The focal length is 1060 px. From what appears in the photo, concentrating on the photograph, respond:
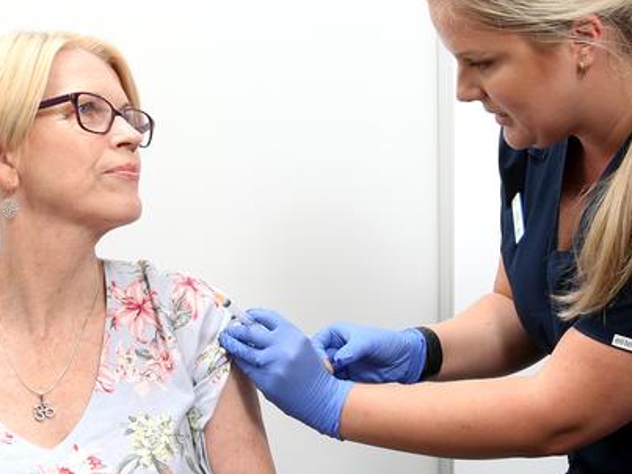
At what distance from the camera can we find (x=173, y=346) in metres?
1.49

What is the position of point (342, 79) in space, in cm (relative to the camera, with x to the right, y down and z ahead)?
(5, -30, 201)

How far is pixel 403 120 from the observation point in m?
2.12

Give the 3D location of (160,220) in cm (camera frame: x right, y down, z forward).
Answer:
(-26, -3, 180)

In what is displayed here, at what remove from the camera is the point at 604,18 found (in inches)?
50.6

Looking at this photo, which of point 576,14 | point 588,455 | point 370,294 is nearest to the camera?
point 576,14

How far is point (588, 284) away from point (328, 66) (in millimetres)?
853

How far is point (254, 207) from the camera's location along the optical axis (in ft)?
6.24

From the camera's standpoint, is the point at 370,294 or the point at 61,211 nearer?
the point at 61,211

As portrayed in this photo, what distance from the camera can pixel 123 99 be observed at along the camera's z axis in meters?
1.50

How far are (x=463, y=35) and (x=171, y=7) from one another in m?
0.63

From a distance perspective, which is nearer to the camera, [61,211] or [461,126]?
[61,211]

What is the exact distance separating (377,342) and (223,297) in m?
0.26

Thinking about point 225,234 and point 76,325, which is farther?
point 225,234

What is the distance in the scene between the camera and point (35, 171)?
142cm

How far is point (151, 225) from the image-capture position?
1.80m

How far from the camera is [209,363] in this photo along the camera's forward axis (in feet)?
4.91

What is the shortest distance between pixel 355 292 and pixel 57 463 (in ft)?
2.81

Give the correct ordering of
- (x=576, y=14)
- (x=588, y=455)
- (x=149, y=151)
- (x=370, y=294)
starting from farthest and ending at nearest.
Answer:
(x=370, y=294)
(x=149, y=151)
(x=588, y=455)
(x=576, y=14)

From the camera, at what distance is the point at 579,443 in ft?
4.31

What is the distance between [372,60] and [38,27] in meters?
0.66

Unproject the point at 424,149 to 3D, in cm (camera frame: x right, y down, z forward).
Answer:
(22, -18, 216)

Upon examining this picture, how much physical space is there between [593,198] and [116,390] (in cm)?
68
